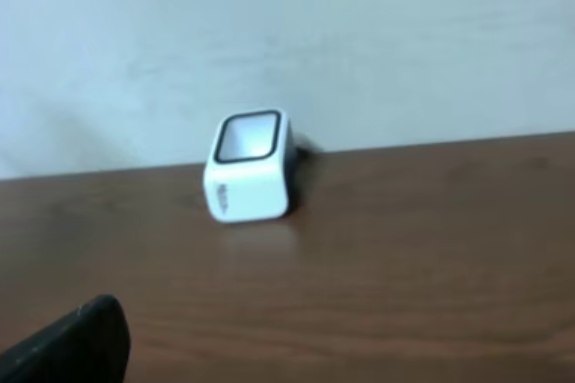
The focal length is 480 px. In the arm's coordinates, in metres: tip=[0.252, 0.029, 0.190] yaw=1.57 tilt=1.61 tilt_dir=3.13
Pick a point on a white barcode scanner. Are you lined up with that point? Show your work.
White barcode scanner: pixel (248, 165)
Where the gripper would land, going straight down: below the picture
Error right in the picture ≈ -0.130 m
Error up in the picture ≈ 0.381 m
Picture right, in the arm's axes = (cos(yaw), sin(yaw)) = (cos(1.57), sin(1.57)) = (0.001, 1.000)
Picture up, in the arm's axes = (-sin(yaw), cos(yaw)) = (-1.000, 0.001)
Move = error right × picture right + error up × picture up = -0.130 × (0.001, 1.000) + 0.381 × (-1.000, 0.001) = (-0.381, -0.130) m
Target = tip + move = (0.252, 0.029) + (-0.381, -0.130) = (-0.129, -0.101) m
Distance to move = √((-0.381)² + (-0.130)²) = 0.403 m
Lined up (within 0.02 m)? 0.403 ≥ 0.02, so no
